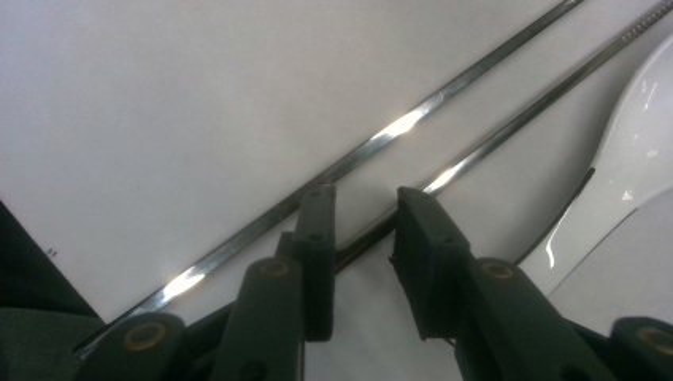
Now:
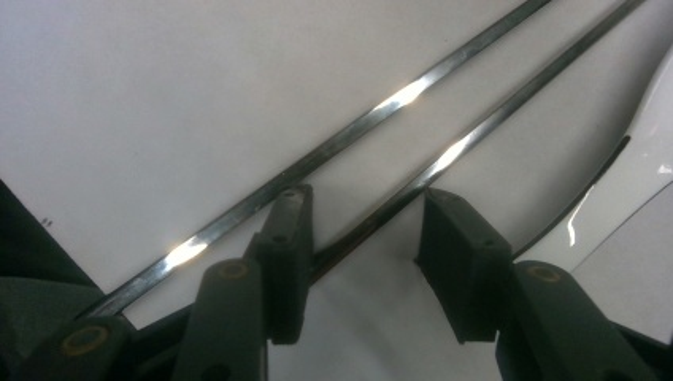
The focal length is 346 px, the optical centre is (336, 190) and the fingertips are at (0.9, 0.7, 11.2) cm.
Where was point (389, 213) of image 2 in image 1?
[382, 231]
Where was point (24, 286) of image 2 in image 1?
[22, 317]
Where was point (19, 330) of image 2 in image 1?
[12, 362]
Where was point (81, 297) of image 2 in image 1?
[80, 327]
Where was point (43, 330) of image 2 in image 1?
[37, 361]
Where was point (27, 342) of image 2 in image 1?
[20, 373]
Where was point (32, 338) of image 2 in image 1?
[25, 369]
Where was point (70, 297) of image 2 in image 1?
[69, 327]
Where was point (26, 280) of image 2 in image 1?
[24, 310]
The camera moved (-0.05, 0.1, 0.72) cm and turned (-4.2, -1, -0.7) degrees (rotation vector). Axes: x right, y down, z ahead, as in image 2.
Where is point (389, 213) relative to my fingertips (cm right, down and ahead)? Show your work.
In image 1: (382, 231)
Lens distortion: small
Corrected for the turn = (382, 231) rotated by (4.2, 1, 0.7) degrees = (388, 206)
Parallax in y = 206 − 213 = -7 px, too small to triangulate
Depth by eye ≈ 10.8 cm
Right of the camera = (x − centre x) × depth / focal length = (389 − 336) × 10.8 / 346 = 1.7 cm
Down from the camera = (y − centre y) × depth / focal length = (213 − 190) × 10.8 / 346 = 0.7 cm
Offset = (right, down, depth) − fingertips = (1.7, 0.7, 10.8) − (0.9, 0.7, 11.2) = (0.8, 0.0, -0.4) cm
Between the fingers? yes
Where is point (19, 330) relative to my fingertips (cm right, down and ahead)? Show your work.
In image 1: (12, 362)
Lens distortion: small
Corrected for the turn = (12, 362) rotated by (4.2, 1, 0.7) degrees = (31, 325)
Parallax in x = 31 − 19 = 12 px
Pixels from centre = 31 − 336 = -305 px
Depth = (focal length × move right − pixels from centre × move ahead) / parallax = (346 × (-0.05) − (-305) × 0.72) / 12 = (-17.3 − (-219.6)) / 12 = 202.3 / 12 = 16.9 cm
Right of the camera = (x − centre x) × depth / focal length = (19 − 336) × 16.9 / 346 = -15.5 cm
Down from the camera = (y − centre y) × depth / focal length = (330 − 190) × 16.9 / 346 = 6.8 cm
Offset = (right, down, depth) − fingertips = (-15.5, 6.8, 16.9) − (0.9, 0.7, 11.2) = (-16.4, 6.1, 5.7) cm
Between the fingers? no
